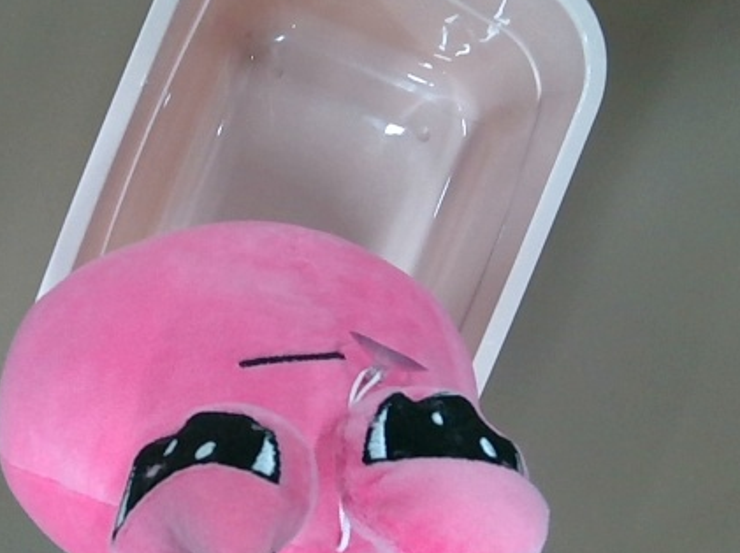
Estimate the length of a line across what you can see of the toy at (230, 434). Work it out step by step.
Physical size ≈ 15.0 cm
Edge pixels: (20, 499), (469, 362)
Apparent size = sqrt((469 - 20)^2 + (499 - 362)^2) = 469 px
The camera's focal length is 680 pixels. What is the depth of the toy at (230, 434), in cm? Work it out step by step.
Depth = focal length * physical size / apparent size = 680 * 15.0 / 469 = 21.7 cm
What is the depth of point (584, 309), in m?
0.49
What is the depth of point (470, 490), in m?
0.16
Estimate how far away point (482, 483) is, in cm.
16.4
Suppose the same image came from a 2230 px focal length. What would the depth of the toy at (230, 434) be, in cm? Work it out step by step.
Depth = focal length * physical size / apparent size = 2230 * 15.0 / 469 = 71.3 cm
